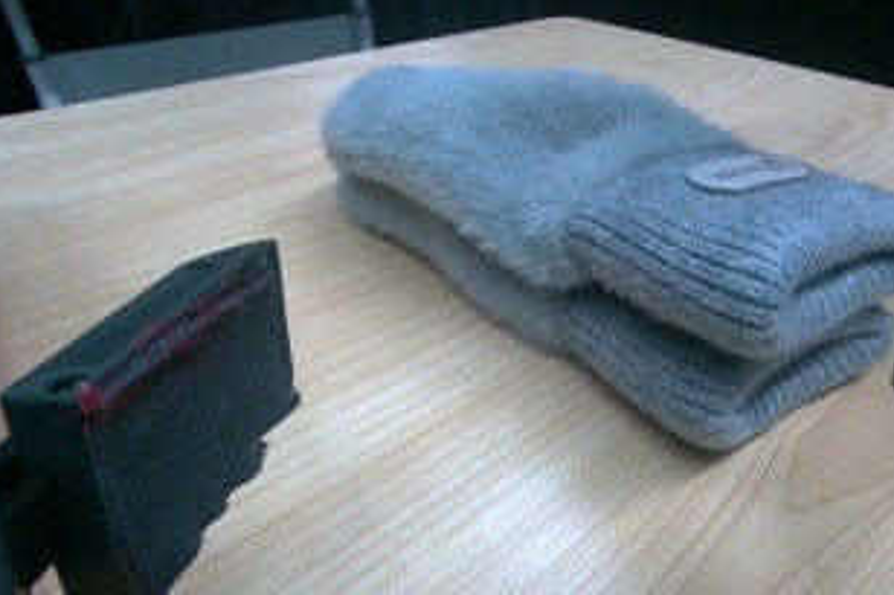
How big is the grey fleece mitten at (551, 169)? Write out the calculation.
Real size ≈ 19.1 cm
Edges: (354, 84), (866, 306)
Size in pixels = √((866 − 354)² + (306 − 84)²) = 558 px
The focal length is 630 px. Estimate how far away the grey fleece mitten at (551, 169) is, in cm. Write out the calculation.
Distance from the camera = focal length × real size ÷ size in pixels = 630 × 19.1 ÷ 558 = 21.6 cm
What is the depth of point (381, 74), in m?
0.244
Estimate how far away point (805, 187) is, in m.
0.167
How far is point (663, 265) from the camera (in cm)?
15.0
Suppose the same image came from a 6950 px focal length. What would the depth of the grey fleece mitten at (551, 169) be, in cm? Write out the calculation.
Distance from the camera = focal length × real size ÷ size in pixels = 6950 × 19.1 ÷ 558 = 237.9 cm
